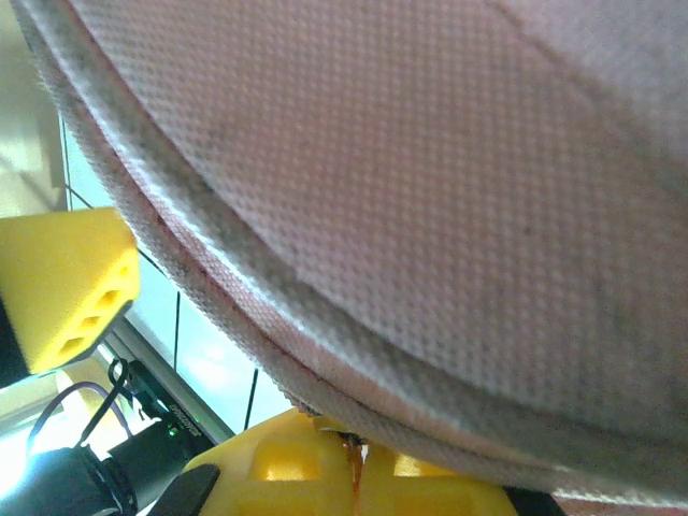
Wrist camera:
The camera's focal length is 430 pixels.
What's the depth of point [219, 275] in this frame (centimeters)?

6 centimeters from the camera.

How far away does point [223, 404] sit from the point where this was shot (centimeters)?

The depth is 36 centimeters.

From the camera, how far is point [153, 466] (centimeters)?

I'd say 37 centimeters.

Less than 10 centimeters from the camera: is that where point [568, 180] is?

yes

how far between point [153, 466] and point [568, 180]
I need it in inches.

Best guess: 17 inches.

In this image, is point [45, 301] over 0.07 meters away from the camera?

yes

